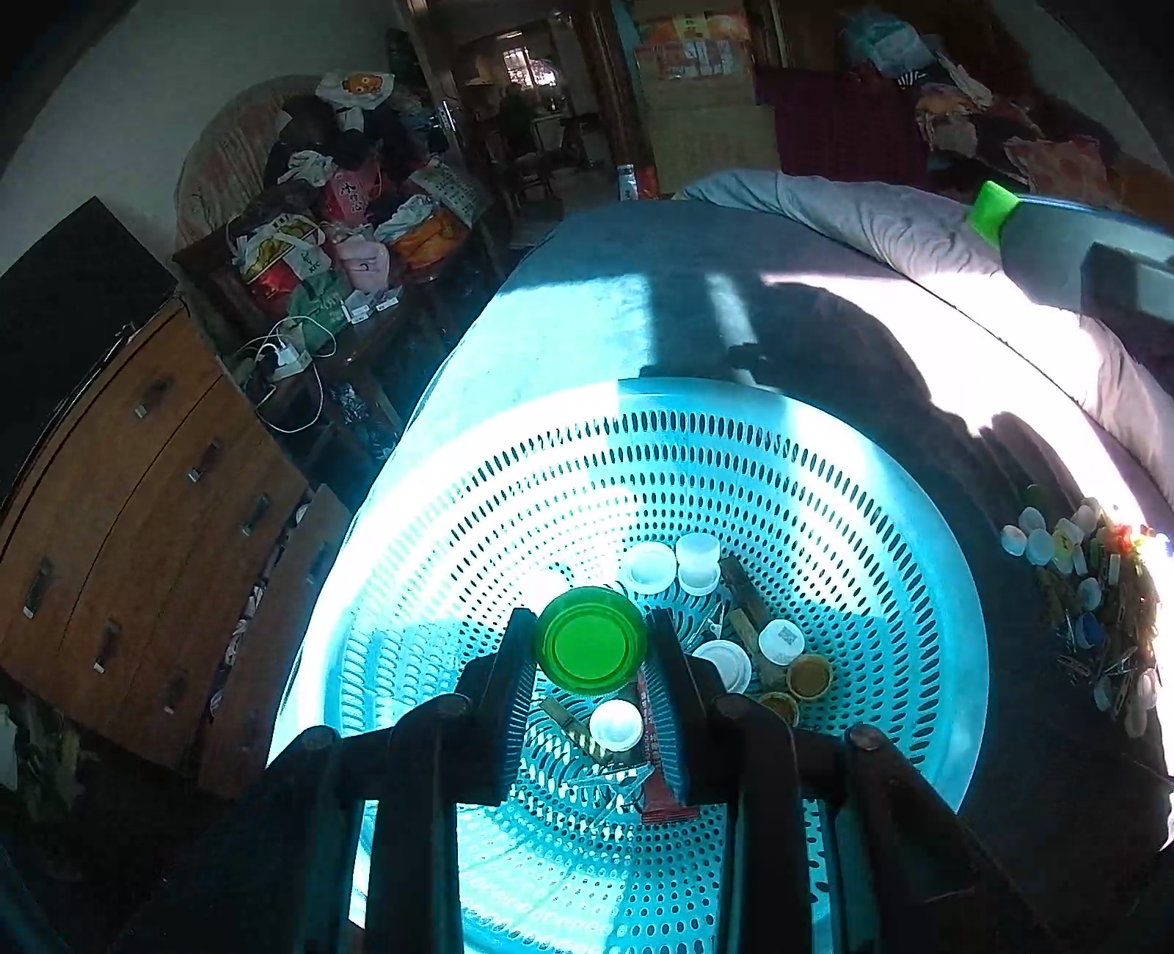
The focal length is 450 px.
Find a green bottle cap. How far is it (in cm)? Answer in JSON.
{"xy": [591, 641], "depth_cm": 11.0}
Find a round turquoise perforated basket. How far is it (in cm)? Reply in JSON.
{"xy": [844, 470], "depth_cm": 23.1}
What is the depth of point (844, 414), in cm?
39.6
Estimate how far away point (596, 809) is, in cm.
22.1
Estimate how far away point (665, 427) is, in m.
0.301
